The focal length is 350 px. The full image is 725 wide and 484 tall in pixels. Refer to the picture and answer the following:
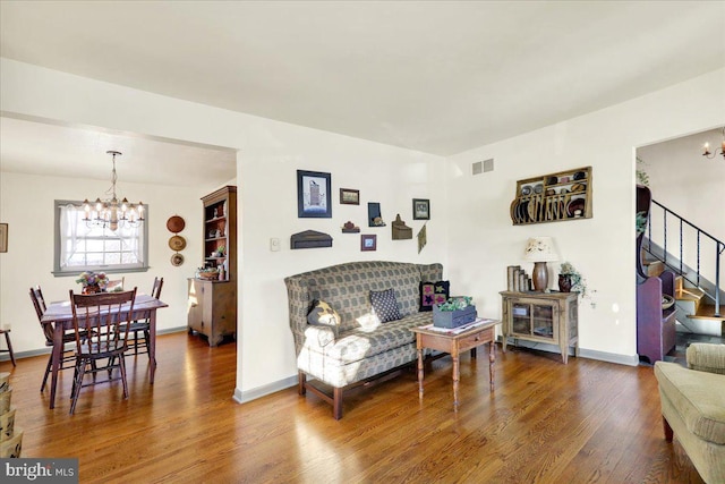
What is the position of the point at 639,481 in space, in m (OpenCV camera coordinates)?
(1.46, 1.26, 1.84)

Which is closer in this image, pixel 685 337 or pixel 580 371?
pixel 580 371

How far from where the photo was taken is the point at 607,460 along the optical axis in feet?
6.63

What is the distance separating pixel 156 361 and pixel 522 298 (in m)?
4.42

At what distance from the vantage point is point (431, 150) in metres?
4.72

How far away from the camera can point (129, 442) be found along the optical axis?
7.78 ft

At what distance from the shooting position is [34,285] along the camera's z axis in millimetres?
4832

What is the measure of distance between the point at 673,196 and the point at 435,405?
204 inches

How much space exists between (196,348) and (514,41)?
5.01m

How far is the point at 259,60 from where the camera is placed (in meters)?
2.40

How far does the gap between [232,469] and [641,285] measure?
13.0ft

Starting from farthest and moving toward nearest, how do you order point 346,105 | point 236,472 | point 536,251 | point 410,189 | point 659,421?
point 410,189 > point 536,251 > point 346,105 > point 659,421 > point 236,472

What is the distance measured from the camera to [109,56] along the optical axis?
2260mm

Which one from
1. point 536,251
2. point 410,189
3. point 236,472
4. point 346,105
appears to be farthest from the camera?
point 410,189

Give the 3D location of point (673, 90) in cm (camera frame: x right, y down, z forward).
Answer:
(280, -137, 313)

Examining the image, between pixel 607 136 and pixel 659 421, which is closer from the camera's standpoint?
pixel 659 421

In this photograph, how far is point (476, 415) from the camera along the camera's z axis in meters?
2.60

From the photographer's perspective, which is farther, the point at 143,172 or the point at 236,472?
the point at 143,172

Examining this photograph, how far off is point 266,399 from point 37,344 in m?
3.95

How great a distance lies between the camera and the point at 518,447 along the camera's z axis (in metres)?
2.19

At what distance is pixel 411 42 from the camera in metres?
2.25

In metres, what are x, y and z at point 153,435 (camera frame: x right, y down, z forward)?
(-1.48, 1.37, 2.46)

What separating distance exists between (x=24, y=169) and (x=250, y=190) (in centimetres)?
376
